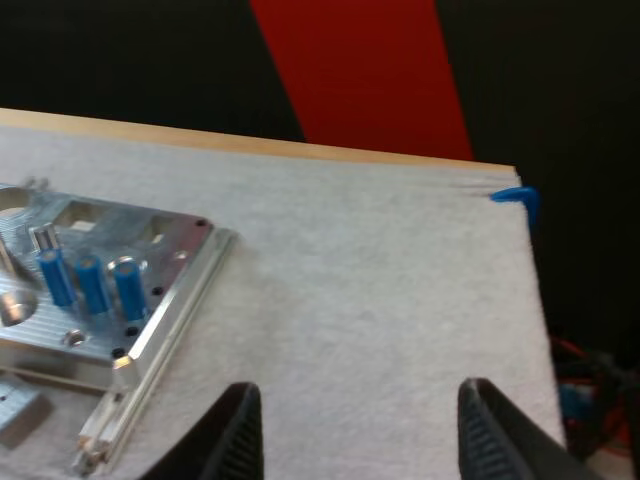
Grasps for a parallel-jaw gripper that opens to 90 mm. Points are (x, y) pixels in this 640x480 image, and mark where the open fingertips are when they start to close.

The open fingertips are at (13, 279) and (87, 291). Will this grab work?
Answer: No

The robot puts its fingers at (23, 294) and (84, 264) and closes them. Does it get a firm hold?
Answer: Yes

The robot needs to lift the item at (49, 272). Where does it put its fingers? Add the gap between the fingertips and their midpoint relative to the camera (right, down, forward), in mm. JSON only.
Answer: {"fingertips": [[44, 312], [68, 255]], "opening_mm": 64, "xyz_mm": [-213, 26, 484]}

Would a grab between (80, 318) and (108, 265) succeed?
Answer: Yes

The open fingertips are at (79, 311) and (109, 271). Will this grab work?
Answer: Yes

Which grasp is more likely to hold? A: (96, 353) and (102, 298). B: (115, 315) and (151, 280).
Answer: B

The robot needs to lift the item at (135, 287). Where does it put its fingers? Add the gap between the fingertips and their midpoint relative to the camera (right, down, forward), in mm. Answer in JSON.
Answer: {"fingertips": [[117, 326], [146, 270]], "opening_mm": 62, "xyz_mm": [-151, 36, 476]}

